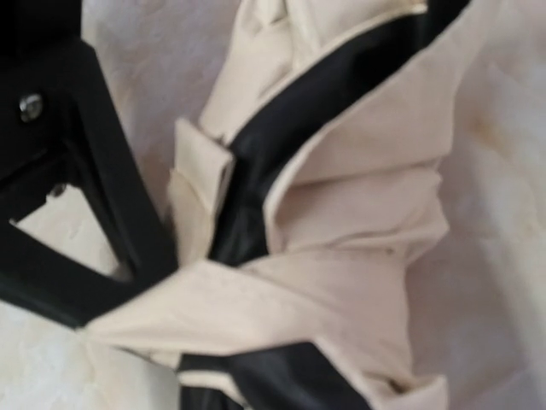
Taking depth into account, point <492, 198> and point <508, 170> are 0.4 inches apart.
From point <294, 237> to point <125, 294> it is 1.5 inches.
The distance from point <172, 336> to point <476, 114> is 4.3 inches.
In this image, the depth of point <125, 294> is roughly 3.4 inches.
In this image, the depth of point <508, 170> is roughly 4.6 inches.
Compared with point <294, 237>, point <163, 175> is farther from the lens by 3.7 inches.
